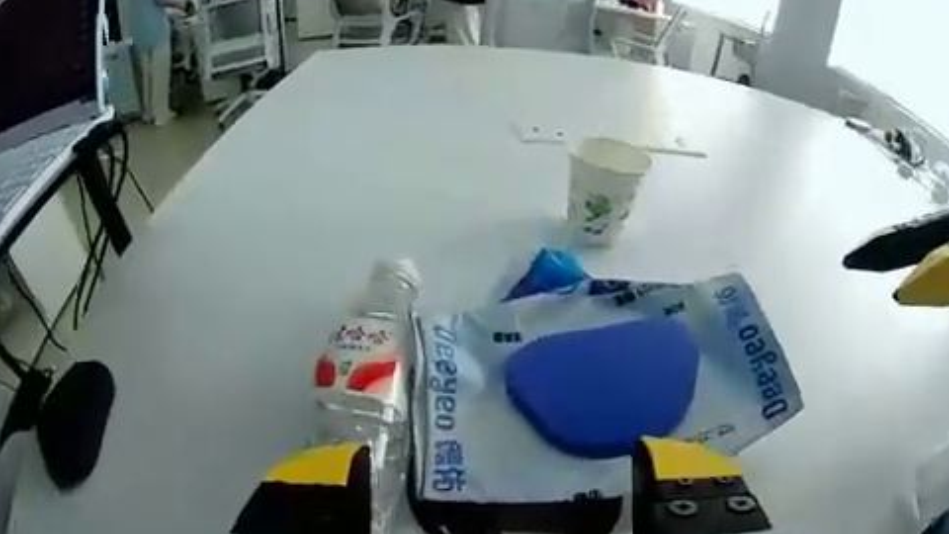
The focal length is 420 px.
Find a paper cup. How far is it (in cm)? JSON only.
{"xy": [600, 192], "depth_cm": 33.2}
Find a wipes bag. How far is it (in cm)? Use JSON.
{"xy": [477, 449], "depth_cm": 19.5}
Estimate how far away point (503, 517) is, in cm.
18.1
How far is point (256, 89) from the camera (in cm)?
252.7
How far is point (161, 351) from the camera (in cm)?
23.4
